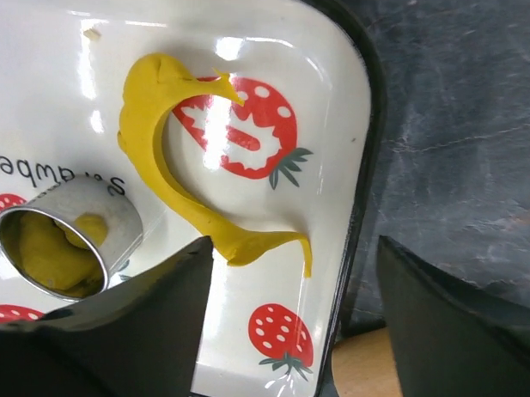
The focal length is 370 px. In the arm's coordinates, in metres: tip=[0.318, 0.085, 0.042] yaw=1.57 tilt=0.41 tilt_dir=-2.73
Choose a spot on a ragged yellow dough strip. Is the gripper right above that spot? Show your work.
Ragged yellow dough strip: at (161, 83)
Where the gripper would land: (308, 200)
Gap right in the picture ≈ -0.057 m
Gap up in the picture ≈ 0.058 m
Picture right, in the arm's axes = (cos(yaw), sin(yaw)) = (cos(1.57), sin(1.57)) = (0.001, 1.000)
Picture up, in the arm's axes = (-sin(yaw), cos(yaw)) = (-1.000, 0.001)
Move = gap right × picture right + gap up × picture up = -0.057 × (0.001, 1.000) + 0.058 × (-1.000, 0.001) = (-0.058, -0.057) m
Target = tip + move = (0.318, 0.085) + (-0.058, -0.057) = (0.260, 0.028) m
Length of the move = √((-0.058)² + (-0.057)²) = 0.081 m
Lined up (within 0.02 m)? 0.081 ≥ 0.02, so no
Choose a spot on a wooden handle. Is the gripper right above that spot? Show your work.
Wooden handle: at (364, 363)
Where the gripper would land: (308, 200)
Gap right in the picture ≈ 0.034 m
Gap up in the picture ≈ -0.087 m
Picture right, in the arm's axes = (cos(yaw), sin(yaw)) = (cos(1.57), sin(1.57)) = (0.001, 1.000)
Picture up, in the arm's axes = (-sin(yaw), cos(yaw)) = (-1.000, 0.001)
Move = gap right × picture right + gap up × picture up = 0.034 × (0.001, 1.000) + (-0.087) × (-1.000, 0.001) = (0.087, 0.034) m
Target = tip + move = (0.318, 0.085) + (0.087, 0.034) = (0.405, 0.119) m
Length of the move = √(0.087² + 0.034²) = 0.093 m
Lined up (within 0.02 m)? 0.093 ≥ 0.02, so no
